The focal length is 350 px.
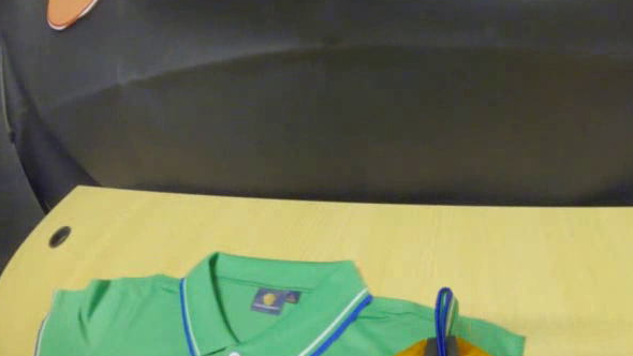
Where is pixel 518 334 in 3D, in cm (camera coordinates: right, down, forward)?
(13.1, 12.6, 18.4)

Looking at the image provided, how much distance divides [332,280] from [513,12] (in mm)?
287

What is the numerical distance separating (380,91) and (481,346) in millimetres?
249

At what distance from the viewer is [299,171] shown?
1.259 ft

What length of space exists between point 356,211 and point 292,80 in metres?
0.166

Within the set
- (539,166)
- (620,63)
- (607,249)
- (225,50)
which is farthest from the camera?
(225,50)

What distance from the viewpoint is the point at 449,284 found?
0.245 meters

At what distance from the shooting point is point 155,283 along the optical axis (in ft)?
1.005

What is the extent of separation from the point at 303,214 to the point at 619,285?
32.2cm

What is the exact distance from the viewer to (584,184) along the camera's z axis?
0.273 meters

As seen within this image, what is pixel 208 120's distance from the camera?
385mm

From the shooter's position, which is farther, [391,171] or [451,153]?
[391,171]

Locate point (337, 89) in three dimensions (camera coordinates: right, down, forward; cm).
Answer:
(1.6, -9.2, 31.0)

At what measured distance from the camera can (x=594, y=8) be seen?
17.5cm

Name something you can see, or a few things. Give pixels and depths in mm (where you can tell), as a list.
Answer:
- light wooden table [608, 334]: 152 mm
- sleeve [453, 323]

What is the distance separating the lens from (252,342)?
0.751ft

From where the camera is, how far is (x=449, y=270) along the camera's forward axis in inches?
10.20

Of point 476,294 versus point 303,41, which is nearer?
point 476,294
